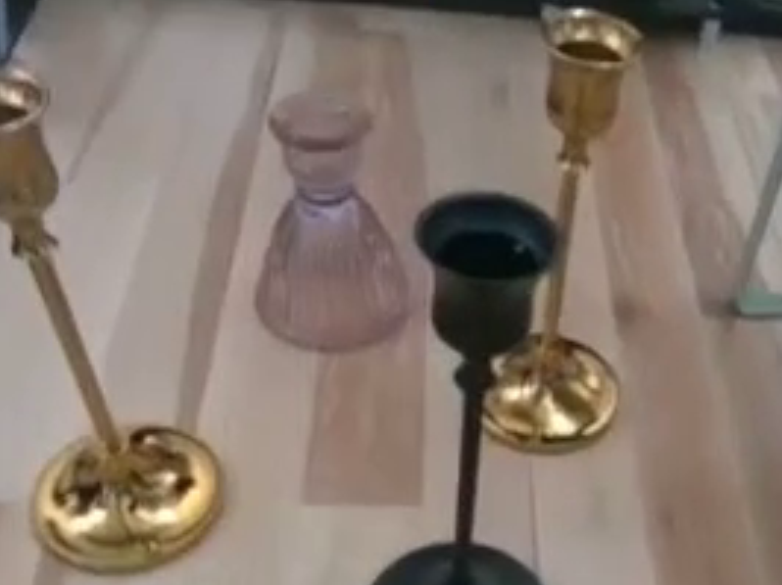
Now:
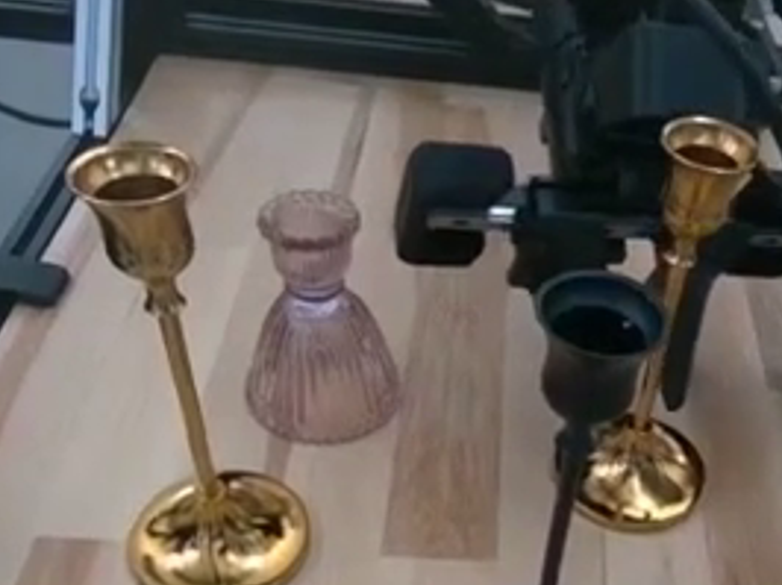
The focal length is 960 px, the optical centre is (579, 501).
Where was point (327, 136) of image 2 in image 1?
[238, 62]
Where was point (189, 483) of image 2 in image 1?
[89, 439]
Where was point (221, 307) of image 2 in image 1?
[130, 240]
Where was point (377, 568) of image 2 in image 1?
[296, 518]
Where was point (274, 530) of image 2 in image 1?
[185, 483]
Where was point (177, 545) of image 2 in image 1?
[82, 505]
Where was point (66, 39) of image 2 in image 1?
out of view
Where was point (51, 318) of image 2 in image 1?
out of view
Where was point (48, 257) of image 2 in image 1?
out of view
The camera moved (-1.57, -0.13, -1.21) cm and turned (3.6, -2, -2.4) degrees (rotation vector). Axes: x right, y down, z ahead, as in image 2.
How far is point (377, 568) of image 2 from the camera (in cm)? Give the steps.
In image 1: (296, 518)
Lens distortion: small
Without the rotation = (296, 518) rotated by (-3.6, 2, 2.4) degrees = (330, 567)
Shift in x = 330 - 377 = -47 px
Pixels from centre = 330 - 579 = -249 px
Depth = (focal length · move right - pixels from centre · move ahead) / shift = (960 · (-1.57) - (-249) · (-1.21)) / (-47) = (-1507.2 - 301.29) / (-47) = -1808.49 / (-47) = 38.5 cm
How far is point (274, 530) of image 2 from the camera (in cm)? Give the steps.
In image 1: (185, 483)
Lens distortion: small
Without the rotation = (185, 483) rotated by (-3.6, 2, 2.4) degrees = (223, 528)
Shift in x = 223 - 274 = -51 px
Pixels from centre = 223 - 579 = -356 px
Depth = (focal length · move right - pixels from centre · move ahead) / shift = (960 · (-1.57) - (-356) · (-1.21)) / (-51) = (-1507.2 - 430.76) / (-51) = -1937.96 / (-51) = 38.0 cm
